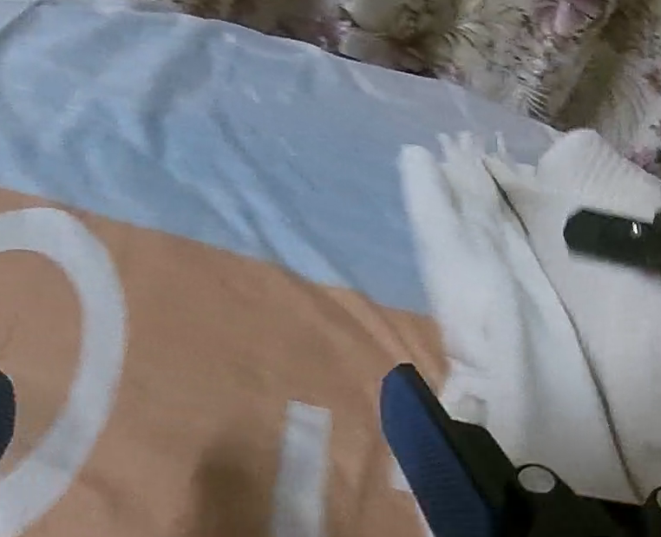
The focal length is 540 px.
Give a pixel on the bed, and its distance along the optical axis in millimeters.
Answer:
[107,313], 196 millimeters

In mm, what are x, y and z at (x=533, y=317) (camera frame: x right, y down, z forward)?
(91, 22, 226)

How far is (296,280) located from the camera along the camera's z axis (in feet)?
0.790

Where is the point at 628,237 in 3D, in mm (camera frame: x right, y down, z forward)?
(125, -10, 196)

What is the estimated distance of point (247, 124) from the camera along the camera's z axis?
304mm

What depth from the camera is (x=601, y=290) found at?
215 millimetres

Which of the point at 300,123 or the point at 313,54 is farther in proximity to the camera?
the point at 313,54

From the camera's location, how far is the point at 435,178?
27.2cm

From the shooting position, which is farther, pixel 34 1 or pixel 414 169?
pixel 34 1

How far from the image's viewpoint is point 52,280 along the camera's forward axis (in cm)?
19.5

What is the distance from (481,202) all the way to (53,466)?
22.6cm

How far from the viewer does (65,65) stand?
28.3 centimetres

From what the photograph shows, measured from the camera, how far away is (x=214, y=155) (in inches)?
10.89

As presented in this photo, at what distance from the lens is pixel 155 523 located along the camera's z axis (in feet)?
0.501

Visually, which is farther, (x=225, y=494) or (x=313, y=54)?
(x=313, y=54)

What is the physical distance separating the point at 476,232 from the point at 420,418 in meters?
0.164

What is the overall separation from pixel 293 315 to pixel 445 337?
6.9 cm

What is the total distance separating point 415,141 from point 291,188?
0.113 meters
